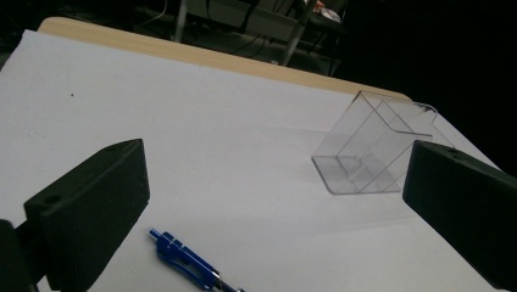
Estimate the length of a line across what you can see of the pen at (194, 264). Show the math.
Actual size ≈ 1.4 cm
Opposite edges: (186, 275), (199, 258)
Apparent size = sqrt((199 - 186)^2 + (275 - 258)^2) = 21 px
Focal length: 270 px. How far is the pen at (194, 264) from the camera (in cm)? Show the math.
Depth = focal length * actual size / apparent size = 270 * 1.4 / 21 = 18.0 cm
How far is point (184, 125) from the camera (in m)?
0.29
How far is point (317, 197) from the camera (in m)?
0.29
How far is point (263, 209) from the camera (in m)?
0.25
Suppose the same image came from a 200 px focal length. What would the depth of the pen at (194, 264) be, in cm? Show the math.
Depth = focal length * actual size / apparent size = 200 * 1.4 / 21 = 13.3 cm
